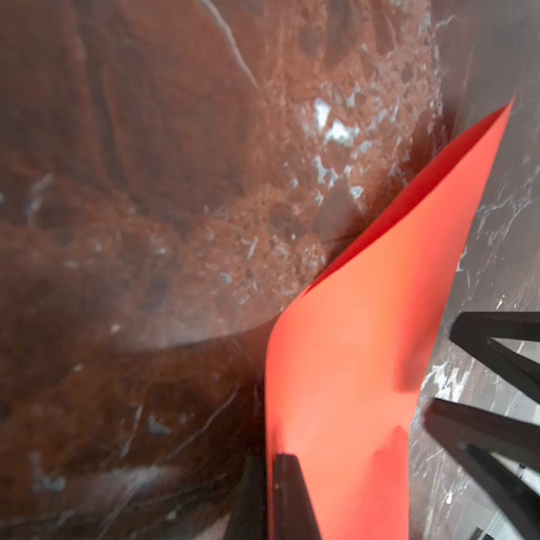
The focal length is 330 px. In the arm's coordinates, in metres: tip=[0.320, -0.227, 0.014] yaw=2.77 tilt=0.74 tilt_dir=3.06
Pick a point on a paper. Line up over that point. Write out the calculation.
Paper: at (353, 336)
Spot straight below the gripper: (262, 460)
Gap right in the picture ~ 0.037 m
Gap up in the picture ~ 0.028 m
Picture right, in the arm's axes = (cos(yaw), sin(yaw)) = (cos(2.77), sin(2.77)) = (-0.932, 0.363)
Picture up, in the arm's axes = (-sin(yaw), cos(yaw)) = (-0.363, -0.932)
Move = gap right * picture right + gap up * picture up = 0.037 * (-0.932, 0.363) + 0.028 * (-0.363, -0.932) = (-0.045, -0.013) m
New position = tip + move = (0.320, -0.227) + (-0.045, -0.013) = (0.275, -0.240) m
Distance to move = sqrt((-0.045)**2 + (-0.013)**2) = 0.047 m
Lined up to begin with (within 0.02 m)? 0.047 >= 0.02, so no
